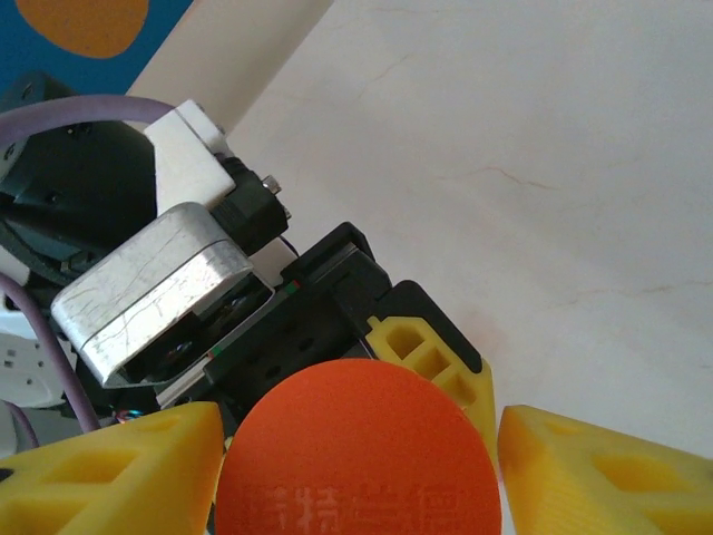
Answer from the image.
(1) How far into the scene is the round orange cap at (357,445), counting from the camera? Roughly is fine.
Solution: 7 cm
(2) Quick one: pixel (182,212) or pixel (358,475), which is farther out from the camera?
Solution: pixel (182,212)
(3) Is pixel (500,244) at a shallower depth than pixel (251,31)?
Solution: yes
